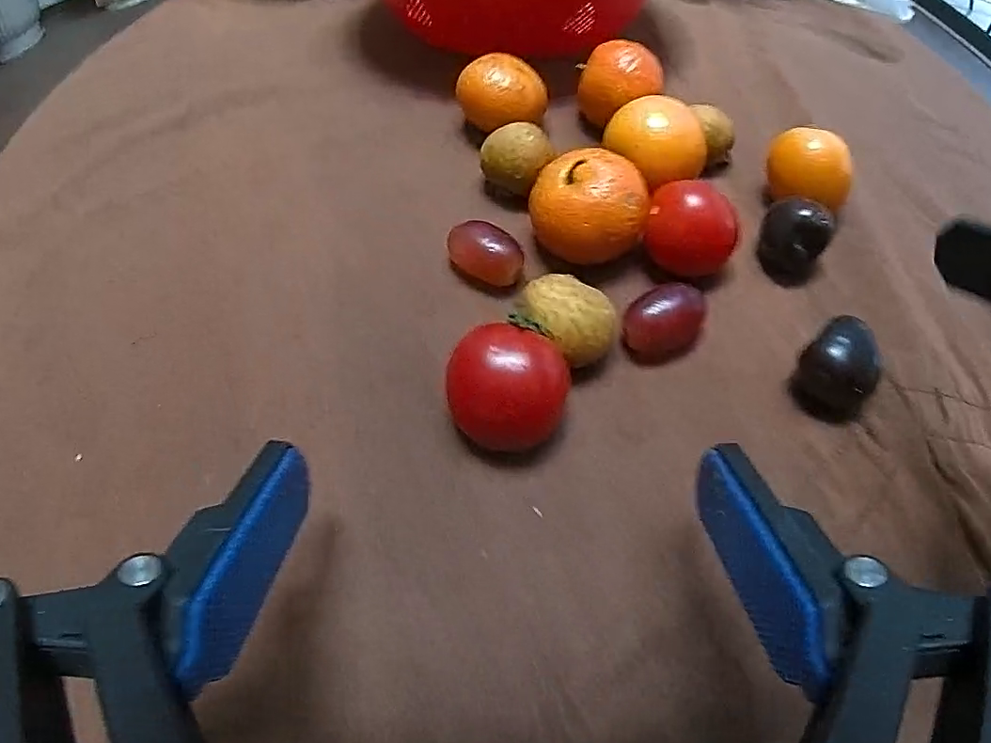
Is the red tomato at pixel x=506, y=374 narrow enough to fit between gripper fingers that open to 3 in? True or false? True
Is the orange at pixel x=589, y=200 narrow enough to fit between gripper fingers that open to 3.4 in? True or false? True
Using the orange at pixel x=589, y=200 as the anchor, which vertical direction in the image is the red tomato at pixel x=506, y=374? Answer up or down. down
